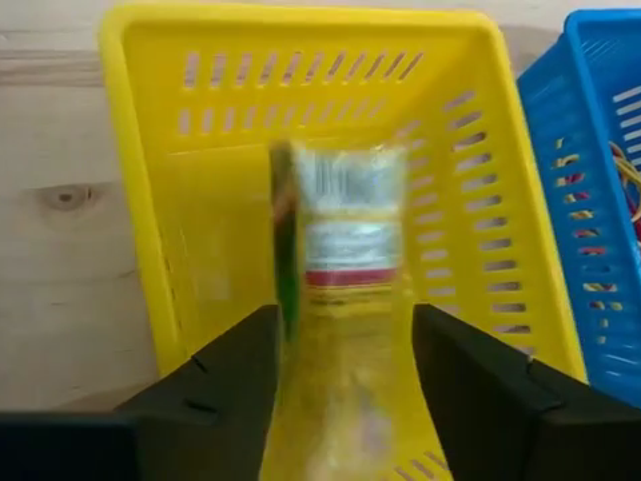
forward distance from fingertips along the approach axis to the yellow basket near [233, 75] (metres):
0.023
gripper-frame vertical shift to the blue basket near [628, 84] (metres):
0.058 up
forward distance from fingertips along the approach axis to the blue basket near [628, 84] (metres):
0.136
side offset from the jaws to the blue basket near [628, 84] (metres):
0.151 to the right
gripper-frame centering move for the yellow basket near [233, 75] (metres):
0.030 to the left, 0.058 up
